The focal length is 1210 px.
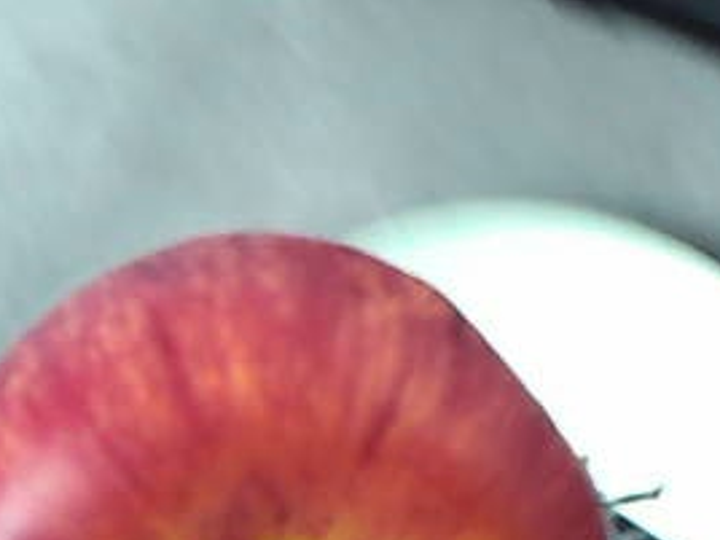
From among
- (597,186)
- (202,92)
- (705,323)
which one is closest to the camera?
(705,323)

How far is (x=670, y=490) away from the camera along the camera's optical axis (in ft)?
1.024

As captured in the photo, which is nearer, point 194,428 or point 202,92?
point 194,428

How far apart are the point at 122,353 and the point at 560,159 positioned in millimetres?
268

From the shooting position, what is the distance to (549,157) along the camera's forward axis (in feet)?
1.167

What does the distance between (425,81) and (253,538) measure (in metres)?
0.293

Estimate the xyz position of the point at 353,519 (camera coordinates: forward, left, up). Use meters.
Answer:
(0.100, 0.001, -0.021)

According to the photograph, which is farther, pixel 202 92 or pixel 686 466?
pixel 202 92

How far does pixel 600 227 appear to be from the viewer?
318mm

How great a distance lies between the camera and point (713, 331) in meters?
0.305

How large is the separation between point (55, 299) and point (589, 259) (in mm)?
186

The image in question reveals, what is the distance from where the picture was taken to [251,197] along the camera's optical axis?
0.390m

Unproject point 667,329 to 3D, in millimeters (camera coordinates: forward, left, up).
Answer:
(314, -77, -15)

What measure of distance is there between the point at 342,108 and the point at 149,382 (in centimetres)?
29.5

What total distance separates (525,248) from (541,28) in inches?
3.18

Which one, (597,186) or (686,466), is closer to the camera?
(686,466)

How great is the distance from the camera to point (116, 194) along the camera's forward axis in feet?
1.349

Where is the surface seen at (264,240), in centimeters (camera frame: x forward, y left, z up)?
(11.2, 0.9, 0.3)

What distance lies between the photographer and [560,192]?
0.352 metres

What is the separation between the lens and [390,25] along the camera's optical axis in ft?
1.283

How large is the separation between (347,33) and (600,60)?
84mm

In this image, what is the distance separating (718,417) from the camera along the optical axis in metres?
0.309

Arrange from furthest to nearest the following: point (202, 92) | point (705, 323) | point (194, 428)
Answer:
point (202, 92) > point (705, 323) > point (194, 428)
